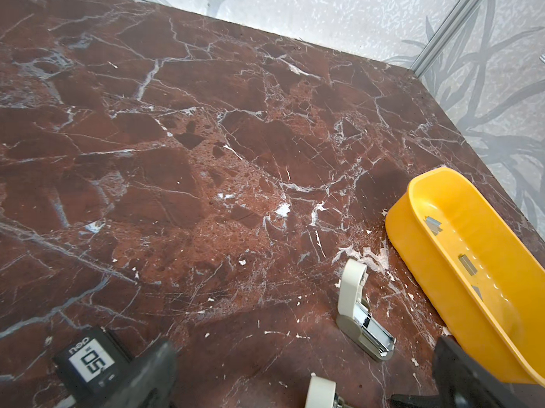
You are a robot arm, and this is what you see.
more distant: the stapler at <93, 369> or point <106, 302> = point <106, 302>
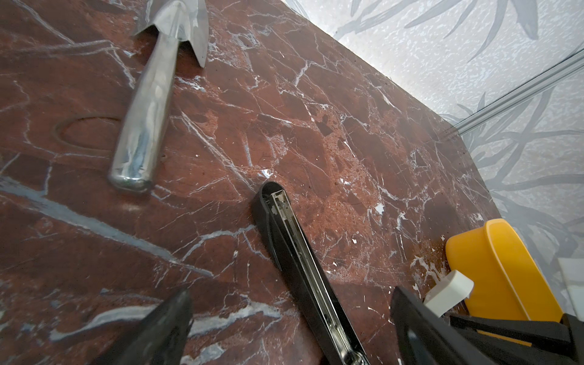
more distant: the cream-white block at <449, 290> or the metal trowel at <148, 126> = the cream-white block
